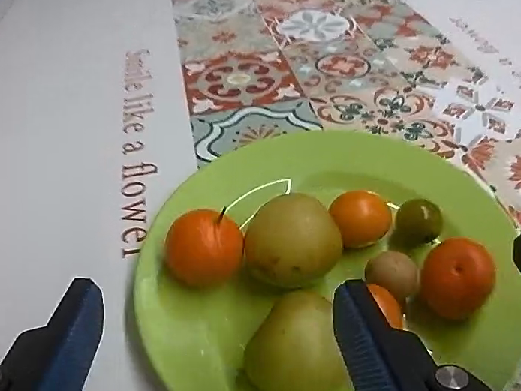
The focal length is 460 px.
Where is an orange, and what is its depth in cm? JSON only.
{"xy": [205, 247], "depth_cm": 22.3}
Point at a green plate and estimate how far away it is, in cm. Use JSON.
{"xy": [215, 350], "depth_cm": 21.2}
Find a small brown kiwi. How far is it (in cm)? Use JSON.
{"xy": [392, 274], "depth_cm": 21.6}
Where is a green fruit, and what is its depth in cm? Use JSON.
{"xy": [419, 220], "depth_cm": 24.2}
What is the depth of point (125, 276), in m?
0.266
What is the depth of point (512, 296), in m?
0.204
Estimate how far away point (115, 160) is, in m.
0.347
